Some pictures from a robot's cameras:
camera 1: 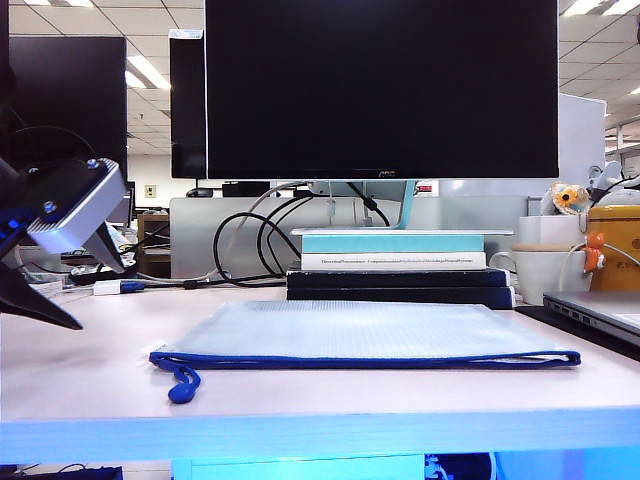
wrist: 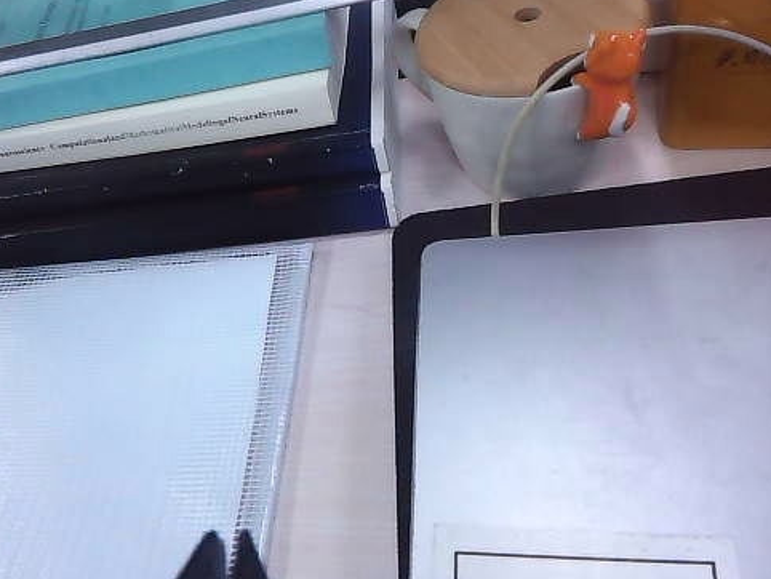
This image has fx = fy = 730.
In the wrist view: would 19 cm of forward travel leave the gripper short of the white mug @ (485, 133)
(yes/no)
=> yes
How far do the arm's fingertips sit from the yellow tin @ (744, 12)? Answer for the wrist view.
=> Close to 32.2 cm.
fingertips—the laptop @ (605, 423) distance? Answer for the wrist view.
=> Roughly 19.8 cm.
